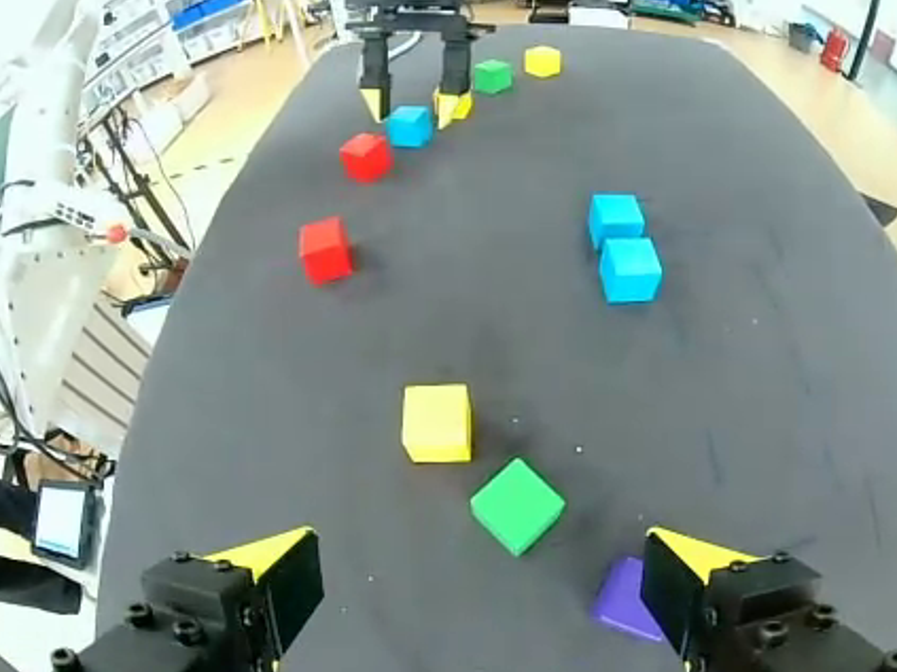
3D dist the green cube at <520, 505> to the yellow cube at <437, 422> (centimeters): 5
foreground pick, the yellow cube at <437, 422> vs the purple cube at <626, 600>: purple cube
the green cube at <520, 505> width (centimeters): 3
